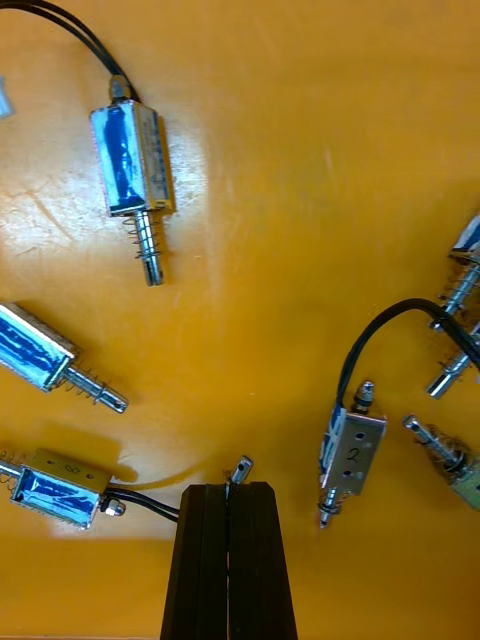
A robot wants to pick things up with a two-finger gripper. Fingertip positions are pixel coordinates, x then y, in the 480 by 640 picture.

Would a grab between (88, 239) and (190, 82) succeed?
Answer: Yes

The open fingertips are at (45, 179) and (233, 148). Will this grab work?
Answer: Yes

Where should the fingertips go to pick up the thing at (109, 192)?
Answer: [[74, 175], [202, 151]]

